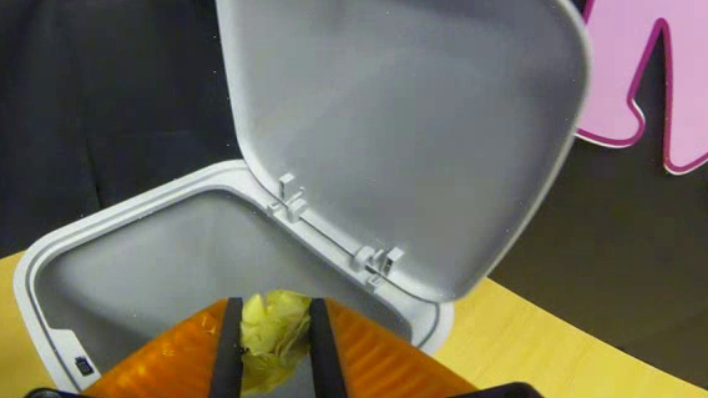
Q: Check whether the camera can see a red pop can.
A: No.
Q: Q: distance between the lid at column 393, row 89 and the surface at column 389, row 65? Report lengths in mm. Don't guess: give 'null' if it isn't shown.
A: Just about 12 mm.
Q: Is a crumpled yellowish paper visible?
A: Yes.
